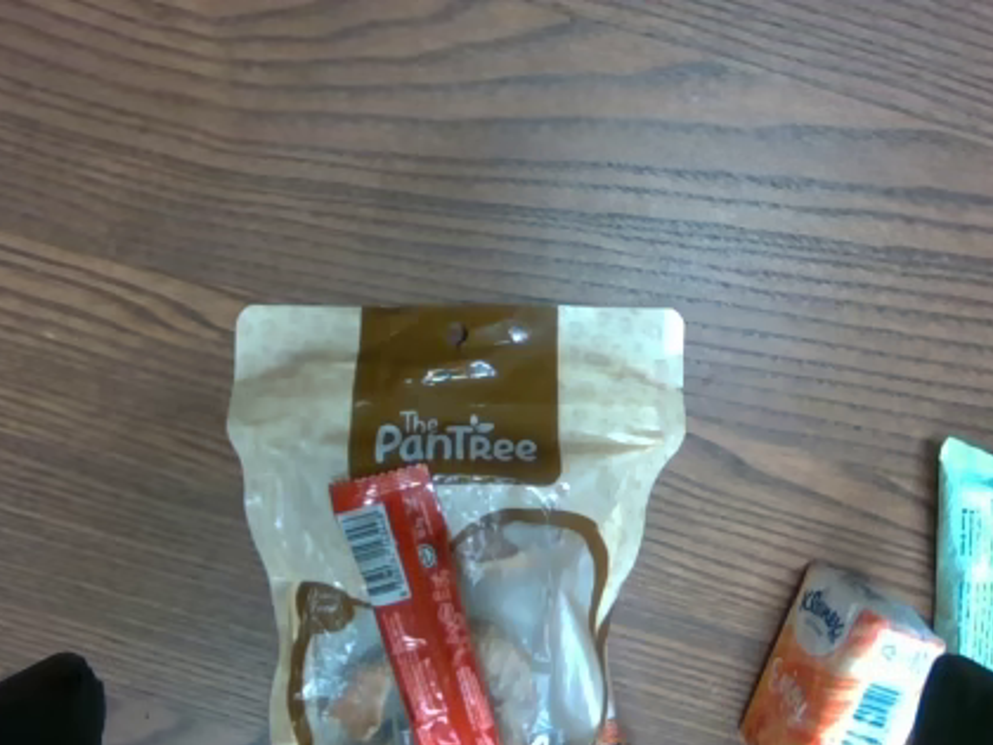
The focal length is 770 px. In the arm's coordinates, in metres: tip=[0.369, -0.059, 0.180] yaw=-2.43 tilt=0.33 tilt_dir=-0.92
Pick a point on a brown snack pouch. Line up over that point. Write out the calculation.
Brown snack pouch: at (445, 450)
Spot straight below the gripper: (484, 466)
Error right in the picture: about -0.013 m
Error up in the picture: about 0.005 m
Picture right, in the arm's axes = (cos(yaw), sin(yaw)) = (cos(-2.43), sin(-2.43)) = (-0.757, -0.653)
Picture up, in the arm's axes = (-sin(yaw), cos(yaw)) = (0.653, -0.757)
Move = error right * picture right + error up * picture up = -0.013 * (-0.757, -0.653) + 0.005 * (0.653, -0.757) = (0.013, 0.005) m
New position = tip + move = (0.369, -0.059) + (0.013, 0.005) = (0.382, -0.054) m
Distance to move = sqrt(0.013^2 + 0.005^2) = 0.014 m
Already lined up (within 0.02 m)? 0.014 < 0.02, so yes
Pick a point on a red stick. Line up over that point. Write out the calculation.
Red stick: at (424, 651)
Spot straight below the gripper: (484, 466)
Error right in the picture: about -0.020 m
Error up in the picture: about -0.061 m
Picture right, in the arm's axes = (cos(yaw), sin(yaw)) = (cos(-2.43), sin(-2.43)) = (-0.757, -0.653)
Picture up, in the arm's axes = (-sin(yaw), cos(yaw)) = (0.653, -0.757)
Move = error right * picture right + error up * picture up = -0.020 * (-0.757, -0.653) + (-0.061) * (0.653, -0.757) = (-0.025, 0.059) m
New position = tip + move = (0.369, -0.059) + (-0.025, 0.059) = (0.344, 0.000) m
Distance to move = sqrt((-0.025)^2 + 0.059^2) = 0.064 m
Already lined up (within 0.02 m)? 0.064 >= 0.02, so no
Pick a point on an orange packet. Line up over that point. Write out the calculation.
Orange packet: at (845, 696)
Spot straight below the gripper: (484, 466)
Error right in the picture: about 0.114 m
Error up in the picture: about -0.070 m
Picture right, in the arm's axes = (cos(yaw), sin(yaw)) = (cos(-2.43), sin(-2.43)) = (-0.757, -0.653)
Picture up, in the arm's axes = (-sin(yaw), cos(yaw)) = (0.653, -0.757)
Move = error right * picture right + error up * picture up = 0.114 * (-0.757, -0.653) + (-0.070) * (0.653, -0.757) = (-0.132, -0.021) m
New position = tip + move = (0.369, -0.059) + (-0.132, -0.021) = (0.237, -0.080) m
Distance to move = sqrt((-0.132)^2 + (-0.021)^2) = 0.134 m
Already lined up (within 0.02 m)? 0.134 >= 0.02, so no
